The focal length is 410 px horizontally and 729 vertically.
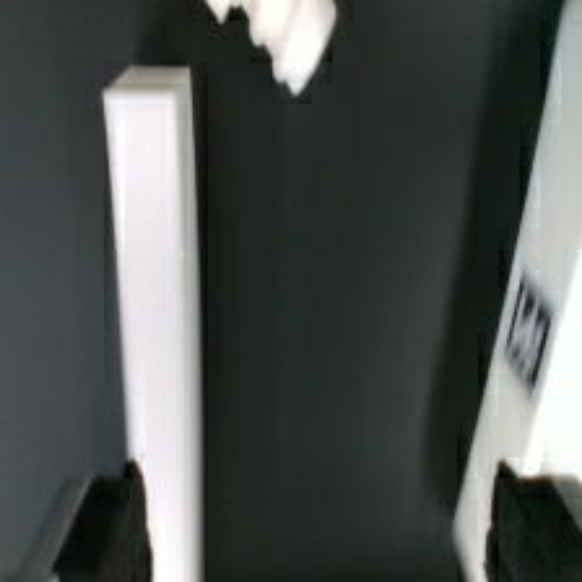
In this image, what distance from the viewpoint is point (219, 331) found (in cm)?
17.3

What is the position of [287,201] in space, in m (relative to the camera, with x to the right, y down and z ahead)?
(-0.003, -0.019, 0.162)

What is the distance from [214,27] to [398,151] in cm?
7.4

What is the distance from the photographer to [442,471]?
0.20 metres

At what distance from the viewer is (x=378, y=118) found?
0.517 feet

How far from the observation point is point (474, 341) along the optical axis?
184mm

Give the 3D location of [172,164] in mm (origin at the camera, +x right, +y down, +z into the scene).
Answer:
(-37, -21, 123)

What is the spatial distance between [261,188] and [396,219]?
0.06 m

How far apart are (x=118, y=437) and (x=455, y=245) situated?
152 mm

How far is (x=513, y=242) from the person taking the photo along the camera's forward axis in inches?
6.88

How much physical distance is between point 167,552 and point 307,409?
6.6cm

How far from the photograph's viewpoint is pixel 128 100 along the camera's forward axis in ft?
0.39

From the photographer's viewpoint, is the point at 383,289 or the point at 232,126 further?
the point at 383,289

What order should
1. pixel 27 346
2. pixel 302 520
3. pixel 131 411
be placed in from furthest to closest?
pixel 302 520, pixel 27 346, pixel 131 411

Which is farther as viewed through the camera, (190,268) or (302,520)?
(302,520)

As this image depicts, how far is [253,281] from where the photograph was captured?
0.17m

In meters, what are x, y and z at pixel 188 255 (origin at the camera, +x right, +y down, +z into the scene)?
(-0.037, -0.006, 0.143)

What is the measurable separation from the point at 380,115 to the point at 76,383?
5.45 inches

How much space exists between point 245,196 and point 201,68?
3.1 centimetres

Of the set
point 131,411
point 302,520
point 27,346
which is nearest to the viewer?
point 131,411

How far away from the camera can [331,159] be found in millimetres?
160

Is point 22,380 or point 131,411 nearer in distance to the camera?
point 131,411

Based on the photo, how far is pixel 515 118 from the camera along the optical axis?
6.40 inches
